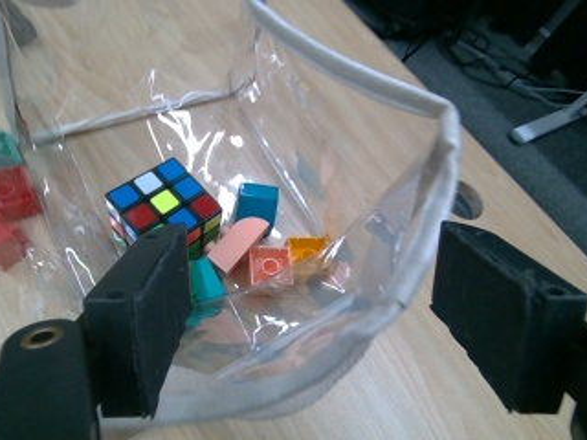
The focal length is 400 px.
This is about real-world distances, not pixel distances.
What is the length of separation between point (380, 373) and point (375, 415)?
0.030 m

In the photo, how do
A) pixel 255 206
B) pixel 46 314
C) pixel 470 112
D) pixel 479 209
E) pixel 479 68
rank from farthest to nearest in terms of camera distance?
1. pixel 479 68
2. pixel 470 112
3. pixel 479 209
4. pixel 255 206
5. pixel 46 314

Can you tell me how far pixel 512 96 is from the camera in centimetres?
178.7

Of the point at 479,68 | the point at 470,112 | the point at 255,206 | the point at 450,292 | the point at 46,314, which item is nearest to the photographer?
the point at 450,292

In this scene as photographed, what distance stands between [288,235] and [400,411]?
15.9 cm

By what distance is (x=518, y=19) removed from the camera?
1.993 metres

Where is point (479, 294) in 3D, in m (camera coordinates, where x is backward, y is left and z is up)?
(-0.082, -0.037, -0.015)

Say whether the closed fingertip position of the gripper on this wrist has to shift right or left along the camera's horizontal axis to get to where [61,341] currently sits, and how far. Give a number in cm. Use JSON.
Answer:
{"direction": "left", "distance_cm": 4.0}

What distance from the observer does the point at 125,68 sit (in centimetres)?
38.7

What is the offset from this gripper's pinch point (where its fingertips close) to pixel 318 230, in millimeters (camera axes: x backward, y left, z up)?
(-241, -17, -2)

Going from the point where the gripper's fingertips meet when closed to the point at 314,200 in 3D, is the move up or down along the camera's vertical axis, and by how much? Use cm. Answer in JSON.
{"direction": "up", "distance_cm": 2.4}

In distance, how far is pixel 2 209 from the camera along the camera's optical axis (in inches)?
10.39

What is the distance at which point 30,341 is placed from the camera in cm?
6.0

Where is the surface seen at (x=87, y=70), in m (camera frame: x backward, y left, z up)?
(-0.373, 0.198, 0.143)

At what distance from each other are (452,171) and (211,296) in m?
0.179

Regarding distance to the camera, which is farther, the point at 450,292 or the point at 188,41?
the point at 188,41

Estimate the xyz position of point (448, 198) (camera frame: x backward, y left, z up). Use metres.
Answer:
(-0.129, -0.049, 0.007)

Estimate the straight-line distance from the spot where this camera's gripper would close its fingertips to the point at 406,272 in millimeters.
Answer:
31

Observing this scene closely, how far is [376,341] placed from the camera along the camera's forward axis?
0.317m

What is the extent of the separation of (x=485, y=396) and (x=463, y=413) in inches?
1.04

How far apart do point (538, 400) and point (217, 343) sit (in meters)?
0.235

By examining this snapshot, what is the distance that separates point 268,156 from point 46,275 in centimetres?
20.9

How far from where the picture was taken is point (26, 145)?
31.2 centimetres

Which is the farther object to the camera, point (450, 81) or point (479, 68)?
point (479, 68)

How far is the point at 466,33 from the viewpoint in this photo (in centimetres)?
194.0

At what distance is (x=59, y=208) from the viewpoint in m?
0.298

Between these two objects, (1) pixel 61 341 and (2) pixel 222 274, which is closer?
(1) pixel 61 341
